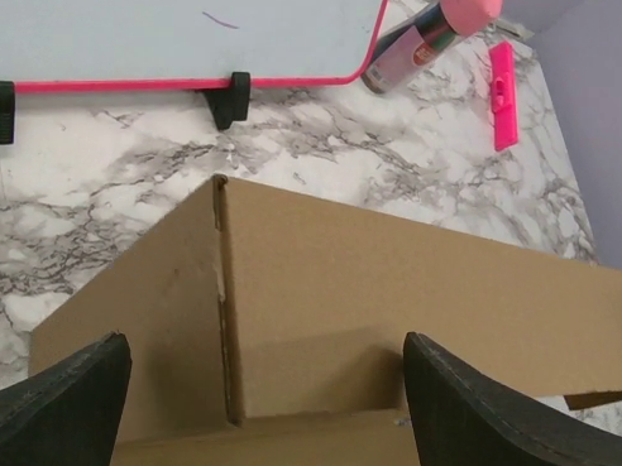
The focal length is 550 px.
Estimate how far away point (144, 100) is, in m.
0.35
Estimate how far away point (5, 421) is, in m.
0.09
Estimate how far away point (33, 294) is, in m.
0.27
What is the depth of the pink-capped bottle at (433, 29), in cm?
45.0
